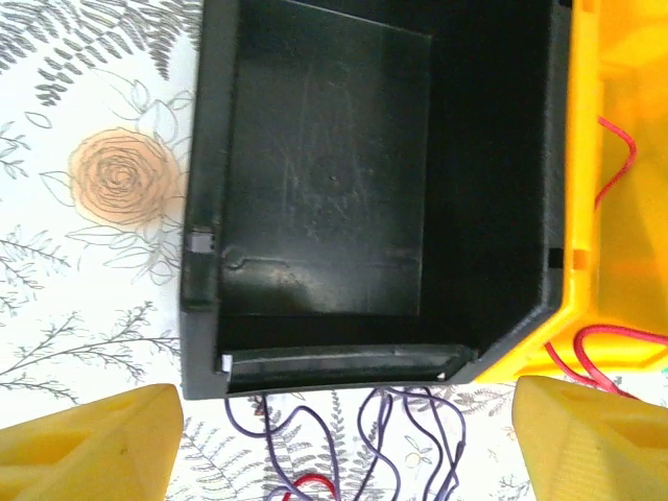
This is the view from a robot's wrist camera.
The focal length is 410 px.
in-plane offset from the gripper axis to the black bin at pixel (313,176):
1.3 cm left, then 2.1 cm up
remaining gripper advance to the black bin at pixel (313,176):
11.3 cm
